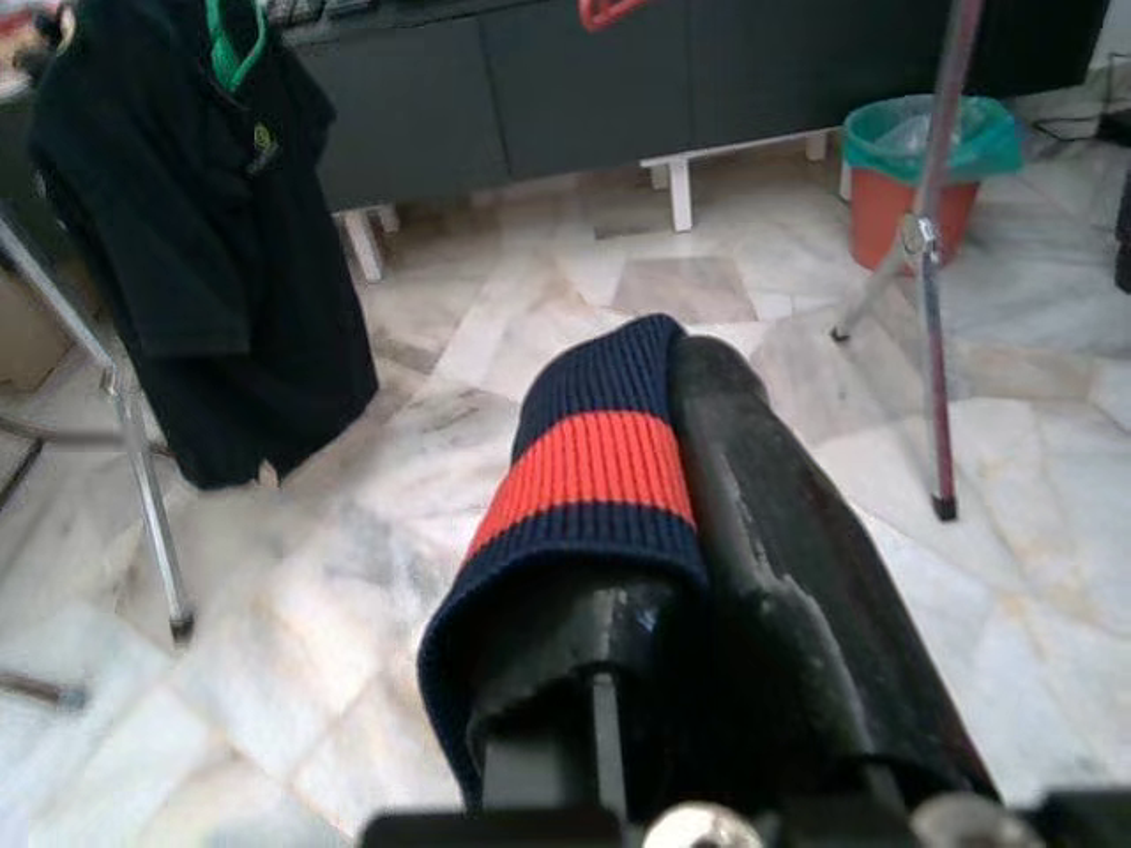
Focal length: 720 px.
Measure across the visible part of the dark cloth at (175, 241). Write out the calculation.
Real size ≈ 29.5 cm
Opposite edges: (96, 280), (315, 174)
Size in pixels = sqrt((315 - 96)^2 + (280 - 174)^2) = 243 px
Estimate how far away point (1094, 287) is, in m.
1.251
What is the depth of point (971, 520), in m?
0.942
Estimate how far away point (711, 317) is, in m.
1.363
